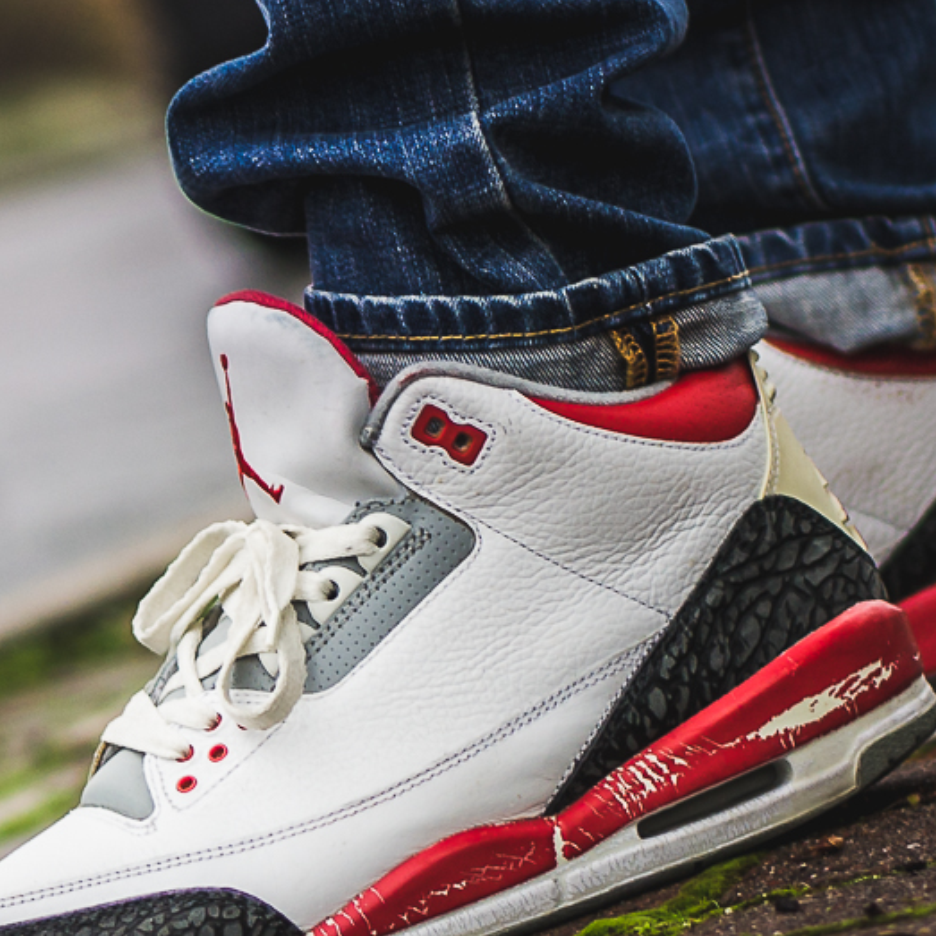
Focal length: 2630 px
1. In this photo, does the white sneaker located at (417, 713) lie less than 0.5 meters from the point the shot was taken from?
No
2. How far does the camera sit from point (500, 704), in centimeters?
67.8 centimeters
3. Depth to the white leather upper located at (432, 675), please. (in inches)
26.6 inches
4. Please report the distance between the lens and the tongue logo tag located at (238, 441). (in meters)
0.701 meters
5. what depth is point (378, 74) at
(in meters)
0.684 meters
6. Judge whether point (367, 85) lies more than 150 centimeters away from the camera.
No
